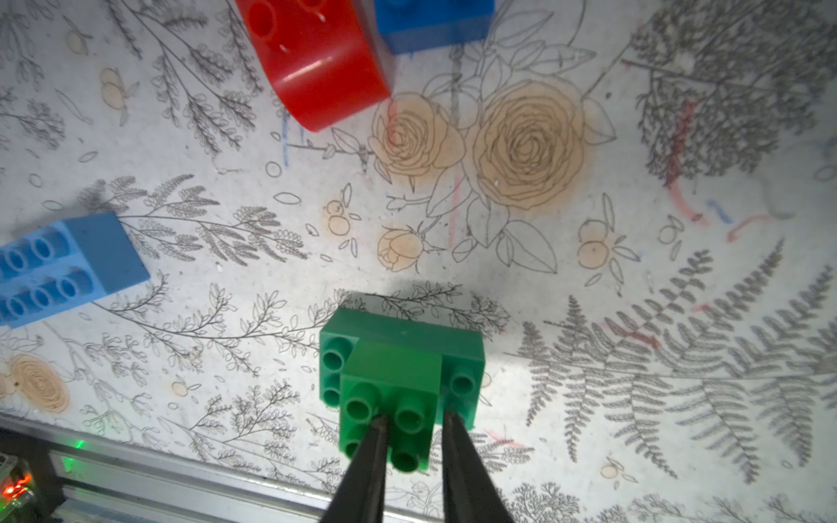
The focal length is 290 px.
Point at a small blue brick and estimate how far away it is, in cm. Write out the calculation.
Location: (416, 24)
Edge pixels: (377, 27), (489, 27)
Size in pixels = 489 - 377 = 112 px
Real size: about 3.2 cm
Distance = focal length * real size / size in pixels = 290 * 3.2 / 112 = 8.3 cm
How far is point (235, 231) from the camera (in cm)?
12.6
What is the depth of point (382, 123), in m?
0.105
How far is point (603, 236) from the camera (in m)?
0.106
